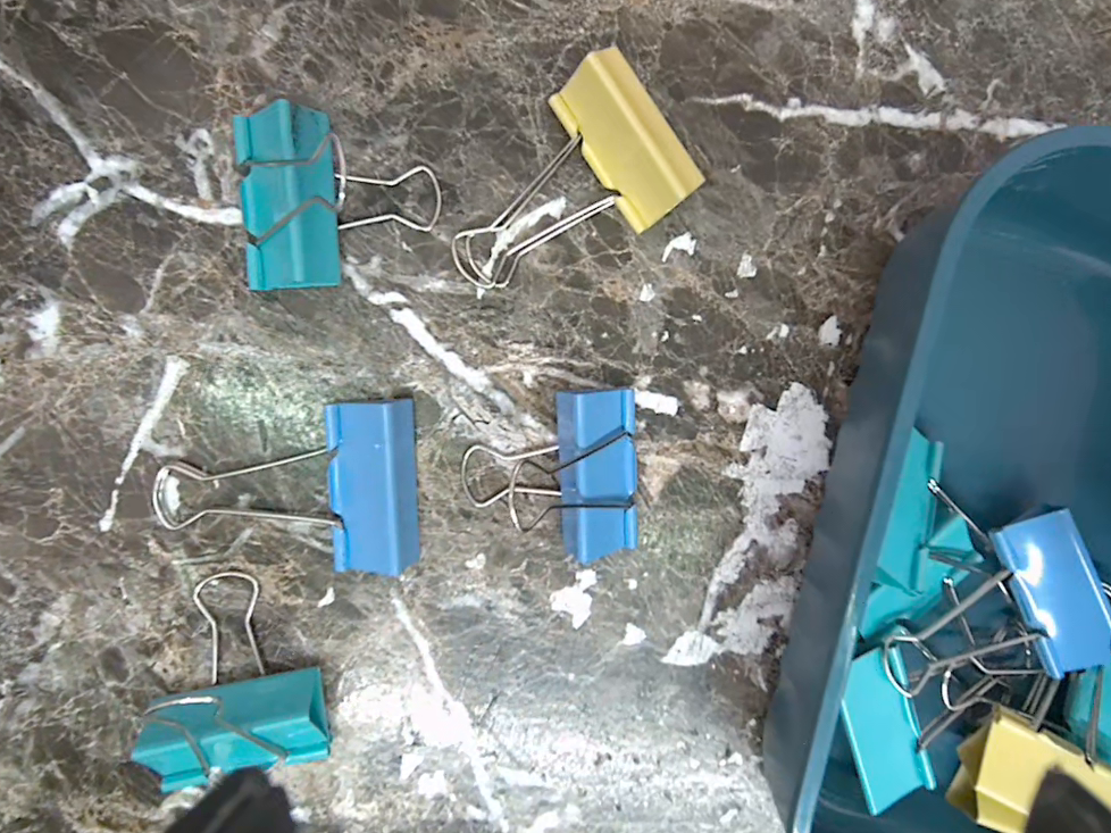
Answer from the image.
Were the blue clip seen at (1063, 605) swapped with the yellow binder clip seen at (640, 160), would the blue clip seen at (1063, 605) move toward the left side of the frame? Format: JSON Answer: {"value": "yes"}
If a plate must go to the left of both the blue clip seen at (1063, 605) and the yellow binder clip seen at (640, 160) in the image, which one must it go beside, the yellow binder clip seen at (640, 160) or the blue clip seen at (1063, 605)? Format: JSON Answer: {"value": "the yellow binder clip"}
